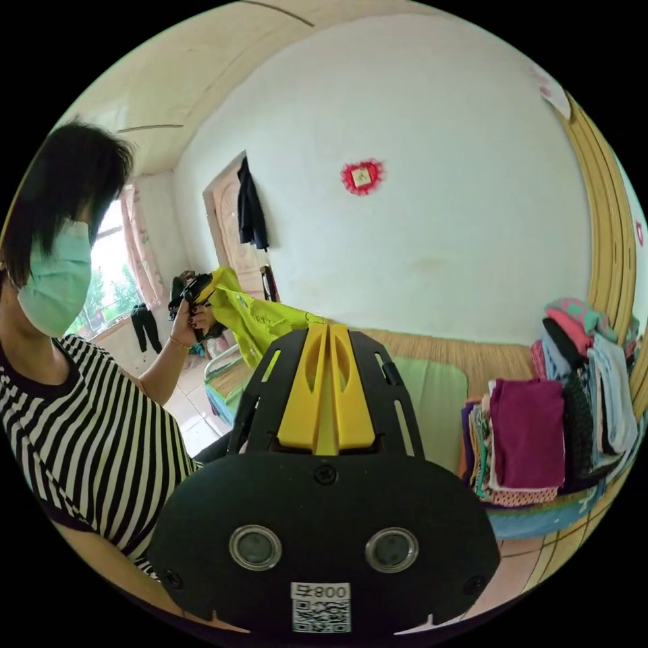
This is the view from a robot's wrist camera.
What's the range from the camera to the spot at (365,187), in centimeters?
103.7 centimeters
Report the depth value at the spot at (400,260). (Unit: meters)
1.160 meters
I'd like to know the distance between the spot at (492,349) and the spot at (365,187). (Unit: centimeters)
137.3 centimeters
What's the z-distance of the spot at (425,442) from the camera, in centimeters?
61.5 centimeters
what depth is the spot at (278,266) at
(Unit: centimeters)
179.1 centimeters
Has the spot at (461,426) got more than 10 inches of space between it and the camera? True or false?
true
